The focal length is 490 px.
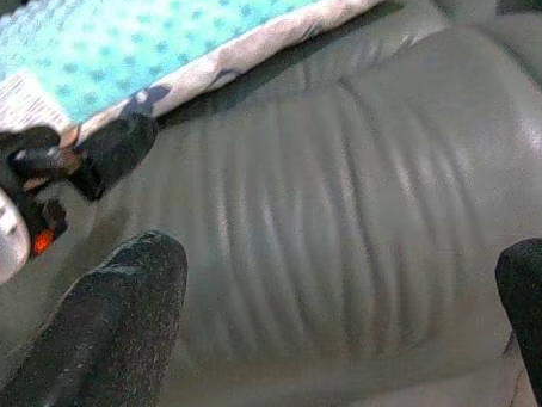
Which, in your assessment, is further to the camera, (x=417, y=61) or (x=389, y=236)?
(x=417, y=61)

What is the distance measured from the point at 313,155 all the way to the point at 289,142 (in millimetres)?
27

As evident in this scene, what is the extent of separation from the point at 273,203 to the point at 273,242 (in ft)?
0.093

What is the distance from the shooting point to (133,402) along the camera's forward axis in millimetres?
72

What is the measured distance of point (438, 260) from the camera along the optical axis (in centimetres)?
32.1

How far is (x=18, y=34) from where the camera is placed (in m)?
0.442

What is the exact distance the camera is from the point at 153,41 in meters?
0.408

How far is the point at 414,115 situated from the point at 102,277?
31.8 centimetres

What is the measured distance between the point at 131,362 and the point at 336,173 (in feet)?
0.914

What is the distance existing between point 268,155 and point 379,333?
15.9cm

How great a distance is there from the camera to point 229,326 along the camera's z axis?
343 mm

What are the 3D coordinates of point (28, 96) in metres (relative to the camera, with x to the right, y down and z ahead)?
(-0.187, -0.082, 0.381)

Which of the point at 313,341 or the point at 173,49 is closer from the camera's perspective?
the point at 313,341

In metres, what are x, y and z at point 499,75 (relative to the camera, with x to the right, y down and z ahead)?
(0.178, -0.100, 0.363)

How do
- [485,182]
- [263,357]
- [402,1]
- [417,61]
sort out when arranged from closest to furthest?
[485,182], [263,357], [417,61], [402,1]

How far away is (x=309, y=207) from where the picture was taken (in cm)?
33.1

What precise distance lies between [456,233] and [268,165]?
0.471 ft

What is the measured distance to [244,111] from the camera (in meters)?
0.434

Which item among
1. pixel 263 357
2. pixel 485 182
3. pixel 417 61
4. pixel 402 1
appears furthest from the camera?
pixel 402 1

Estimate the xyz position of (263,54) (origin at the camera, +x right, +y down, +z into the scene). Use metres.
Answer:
(-0.007, -0.138, 0.447)

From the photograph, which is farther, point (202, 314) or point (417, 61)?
point (417, 61)

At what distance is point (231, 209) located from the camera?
0.344m

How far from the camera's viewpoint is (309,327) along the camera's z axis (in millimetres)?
344
